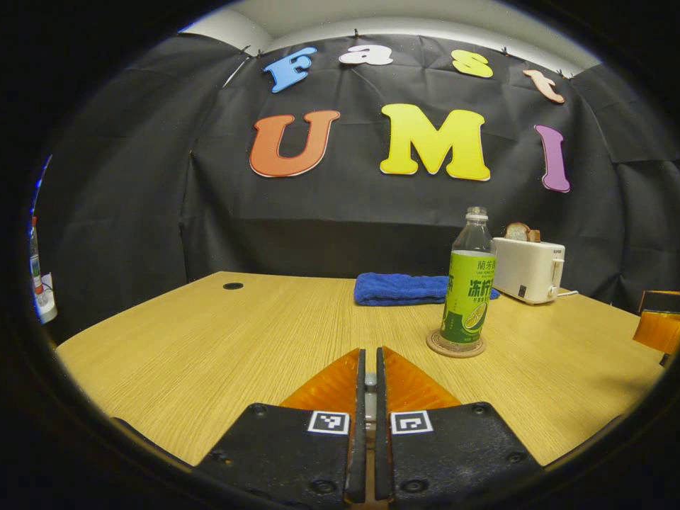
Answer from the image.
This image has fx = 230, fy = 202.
**Is point (210,258) further back in the scene than point (409,95)? Write 1 for yes and 0 for no.**
1

**please estimate depth for point (362,178)
(Unit: cm)**
64.4 cm.

**Measure point (362,178) to point (202,155), straight line. (Unit: cm)**
66.6 cm.

**Of the two, point (231,363) and point (433,155), which is closest to the camera?**
Point (231,363).

**Which is nearer in depth, point (202,155) or point (389,380)?**
Point (389,380).

